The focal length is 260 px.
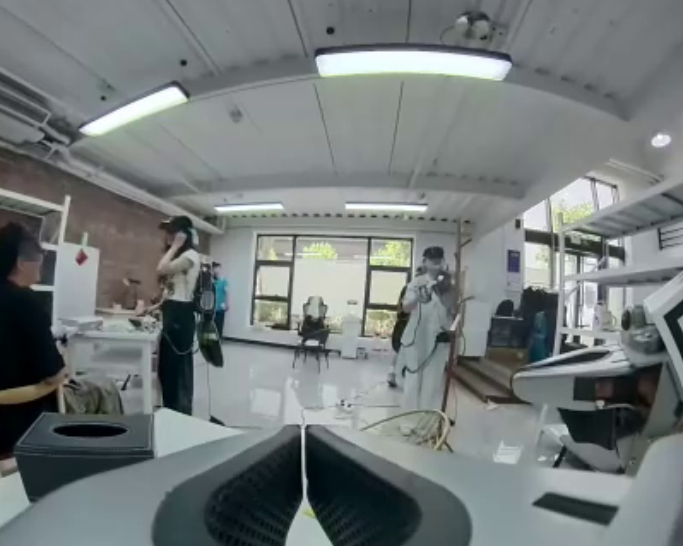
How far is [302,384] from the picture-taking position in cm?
303.7

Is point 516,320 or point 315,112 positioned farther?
point 516,320

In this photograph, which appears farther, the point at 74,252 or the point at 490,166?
the point at 490,166

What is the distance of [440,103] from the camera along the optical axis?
6.930 feet

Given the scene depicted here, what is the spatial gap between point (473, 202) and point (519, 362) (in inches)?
120.85

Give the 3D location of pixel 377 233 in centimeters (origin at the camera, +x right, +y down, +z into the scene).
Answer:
(67.9, -74.3, 488.9)

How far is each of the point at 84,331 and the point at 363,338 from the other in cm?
431.7

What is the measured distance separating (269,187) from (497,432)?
4050 mm

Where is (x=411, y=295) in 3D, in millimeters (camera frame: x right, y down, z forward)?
(552, 169, 2014)

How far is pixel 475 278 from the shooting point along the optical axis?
4.897 meters

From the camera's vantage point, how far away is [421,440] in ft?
5.904

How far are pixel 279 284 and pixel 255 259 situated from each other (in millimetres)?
703

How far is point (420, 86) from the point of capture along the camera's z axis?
1.939m

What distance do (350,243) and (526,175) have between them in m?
3.024

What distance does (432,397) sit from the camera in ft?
6.408

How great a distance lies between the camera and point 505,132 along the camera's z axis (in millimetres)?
2341

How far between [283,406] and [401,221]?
3.859 m

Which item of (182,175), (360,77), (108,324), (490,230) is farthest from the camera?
(490,230)

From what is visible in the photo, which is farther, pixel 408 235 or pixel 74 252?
pixel 408 235

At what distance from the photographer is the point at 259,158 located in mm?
3168

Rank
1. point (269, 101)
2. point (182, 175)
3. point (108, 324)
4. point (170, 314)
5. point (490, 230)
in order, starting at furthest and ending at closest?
point (490, 230), point (182, 175), point (269, 101), point (170, 314), point (108, 324)

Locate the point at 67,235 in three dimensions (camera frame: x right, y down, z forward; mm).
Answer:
(-3411, -591, 2213)

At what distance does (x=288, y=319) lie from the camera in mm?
4775
